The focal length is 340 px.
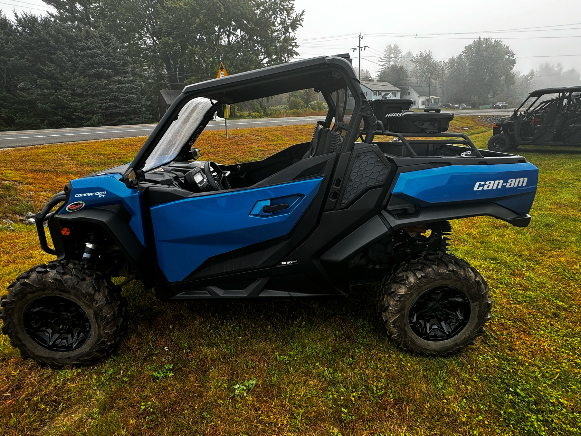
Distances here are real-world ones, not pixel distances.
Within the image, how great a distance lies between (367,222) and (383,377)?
1.06 m

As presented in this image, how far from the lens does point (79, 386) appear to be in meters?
2.28

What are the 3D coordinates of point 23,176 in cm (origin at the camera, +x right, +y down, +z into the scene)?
(-533, -83, 680)

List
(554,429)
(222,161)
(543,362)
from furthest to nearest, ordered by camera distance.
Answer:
(222,161), (543,362), (554,429)

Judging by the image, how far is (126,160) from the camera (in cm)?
869

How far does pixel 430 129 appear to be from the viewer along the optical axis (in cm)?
260

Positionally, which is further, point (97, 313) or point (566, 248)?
point (566, 248)

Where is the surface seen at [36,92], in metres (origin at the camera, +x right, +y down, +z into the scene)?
(-16.94, -8.36, 22.56)

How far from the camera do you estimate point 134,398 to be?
2.19 m

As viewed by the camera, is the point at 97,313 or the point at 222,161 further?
the point at 222,161

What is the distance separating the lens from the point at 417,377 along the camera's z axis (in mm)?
2253

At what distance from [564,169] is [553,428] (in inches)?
359

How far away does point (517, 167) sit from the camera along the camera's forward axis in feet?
7.66

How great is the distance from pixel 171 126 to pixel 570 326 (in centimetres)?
354

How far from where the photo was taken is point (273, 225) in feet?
7.71

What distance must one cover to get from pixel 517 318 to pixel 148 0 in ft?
145

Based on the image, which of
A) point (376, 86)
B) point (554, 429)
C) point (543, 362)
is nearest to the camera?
point (554, 429)

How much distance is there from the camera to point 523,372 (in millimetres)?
2279

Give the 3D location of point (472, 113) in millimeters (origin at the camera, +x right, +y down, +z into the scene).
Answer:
(15708, -9018, 28413)

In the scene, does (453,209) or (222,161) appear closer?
(453,209)

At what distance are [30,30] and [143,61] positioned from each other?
36.0ft

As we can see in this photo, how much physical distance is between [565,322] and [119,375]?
11.6 feet

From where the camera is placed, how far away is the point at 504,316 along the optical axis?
2894 millimetres
